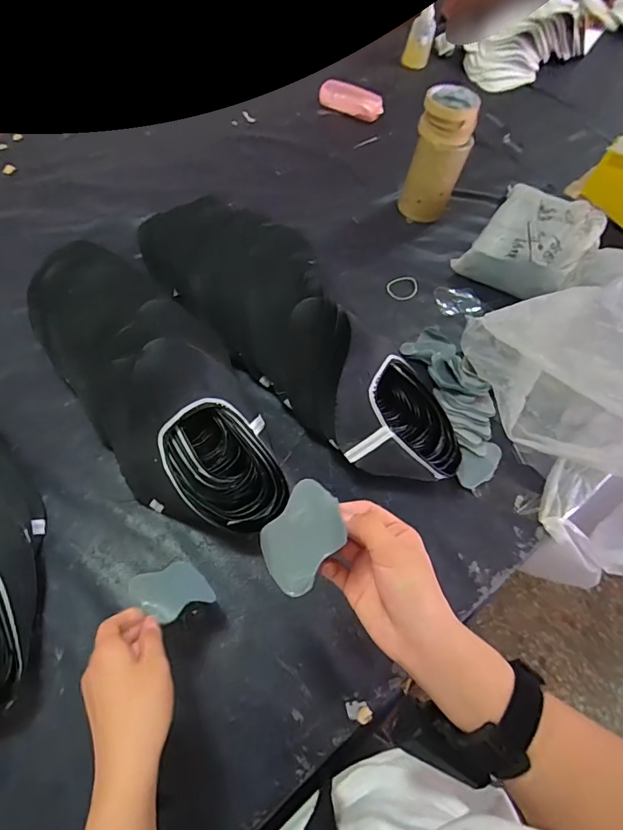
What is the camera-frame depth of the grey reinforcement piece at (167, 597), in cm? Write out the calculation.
Edges: (138, 607), (203, 575)
Real span across the line of sight ~ 7.1 cm
Apparent span = sqrt((203 - 138)**2 + (607 - 575)**2) = 72 px
Focal length ~ 460 px
Depth = focal length * real span / apparent span = 460 * 7.1 / 72 = 45.4 cm
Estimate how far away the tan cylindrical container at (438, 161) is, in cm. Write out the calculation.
Edges: (458, 85), (422, 223)
Real span across the line of sight ~ 26.2 cm
Apparent span = sqrt((458 - 422)**2 + (223 - 85)**2) = 143 px
Depth = focal length * real span / apparent span = 460 * 26.2 / 143 = 84.3 cm
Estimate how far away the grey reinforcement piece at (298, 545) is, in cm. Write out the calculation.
Edges: (336, 498), (273, 580)
Real span across the line of sight ~ 7.9 cm
Apparent span = sqrt((336 - 273)**2 + (580 - 498)**2) = 103 px
Depth = focal length * real span / apparent span = 460 * 7.9 / 103 = 35.3 cm
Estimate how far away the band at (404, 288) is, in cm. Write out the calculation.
Edges: (385, 288), (418, 288)
Real span across the line of sight ~ 5.7 cm
Apparent span = 418 - 385 = 33 px
Depth = focal length * real span / apparent span = 460 * 5.7 / 33 = 79.5 cm
